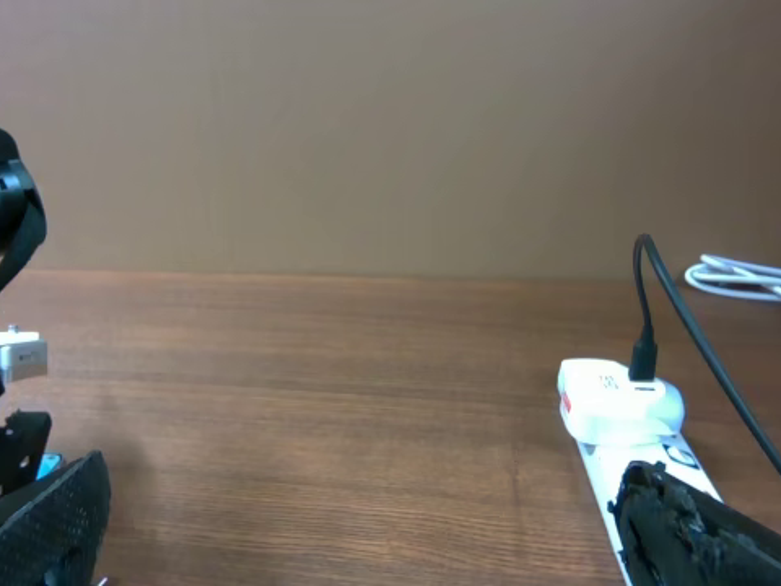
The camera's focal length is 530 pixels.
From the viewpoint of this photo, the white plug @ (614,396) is 33 cm away.
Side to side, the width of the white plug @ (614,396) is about 7 cm.
